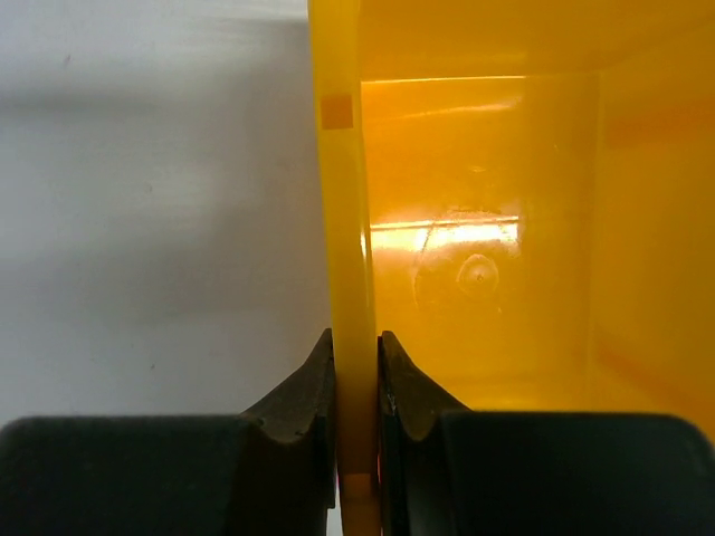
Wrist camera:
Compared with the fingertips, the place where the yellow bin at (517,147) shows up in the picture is higher.
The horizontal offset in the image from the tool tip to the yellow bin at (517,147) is 0.07 m right.
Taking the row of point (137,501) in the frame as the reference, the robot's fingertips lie above it.
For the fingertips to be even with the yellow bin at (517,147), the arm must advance 0.09 m.
